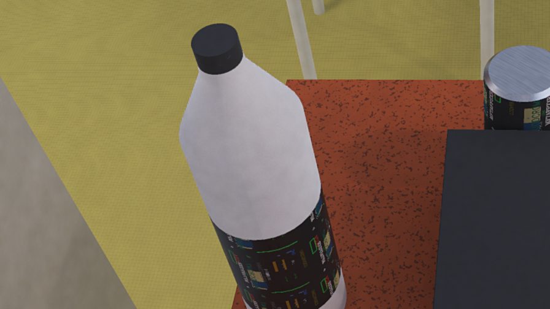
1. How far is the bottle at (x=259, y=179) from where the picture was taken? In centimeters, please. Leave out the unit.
59.7
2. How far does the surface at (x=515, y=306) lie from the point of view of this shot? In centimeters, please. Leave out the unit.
65.1
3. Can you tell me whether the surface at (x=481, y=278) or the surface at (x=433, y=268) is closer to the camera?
surface at (x=481, y=278)
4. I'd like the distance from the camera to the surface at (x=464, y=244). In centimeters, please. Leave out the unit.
69.3
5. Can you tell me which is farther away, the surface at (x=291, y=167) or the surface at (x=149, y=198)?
surface at (x=149, y=198)
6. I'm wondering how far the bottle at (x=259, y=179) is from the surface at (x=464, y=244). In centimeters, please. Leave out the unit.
19.1
